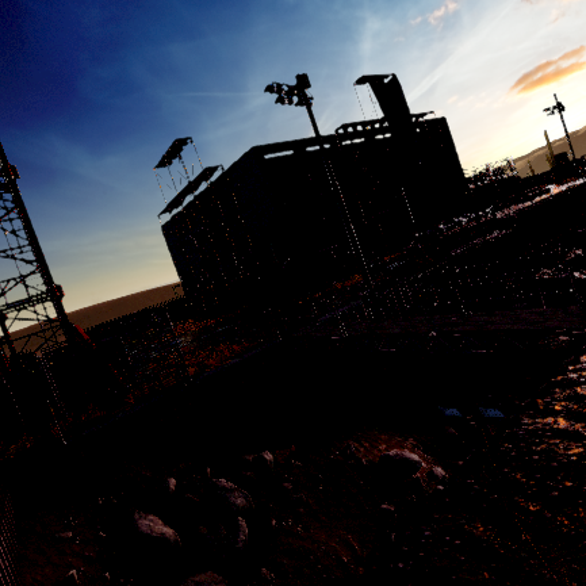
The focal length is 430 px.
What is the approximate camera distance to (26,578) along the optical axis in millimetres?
10467

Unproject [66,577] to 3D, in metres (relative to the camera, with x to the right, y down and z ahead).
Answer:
(-4.85, 6.13, 10.55)

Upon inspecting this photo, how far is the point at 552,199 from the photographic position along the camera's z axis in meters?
41.2

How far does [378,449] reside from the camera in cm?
1722

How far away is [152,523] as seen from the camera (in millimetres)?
12044

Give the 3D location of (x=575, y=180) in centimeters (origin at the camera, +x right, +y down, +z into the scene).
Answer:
(3828, -1532, 5385)

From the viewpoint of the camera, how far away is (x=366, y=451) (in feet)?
55.2

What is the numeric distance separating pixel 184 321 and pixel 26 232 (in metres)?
27.1

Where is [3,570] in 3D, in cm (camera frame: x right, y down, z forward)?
(-532, 510, 911)

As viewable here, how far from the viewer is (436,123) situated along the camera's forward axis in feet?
142

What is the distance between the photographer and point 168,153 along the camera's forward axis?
4185 centimetres

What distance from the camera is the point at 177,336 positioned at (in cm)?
3491

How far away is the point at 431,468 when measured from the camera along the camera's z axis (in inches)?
672
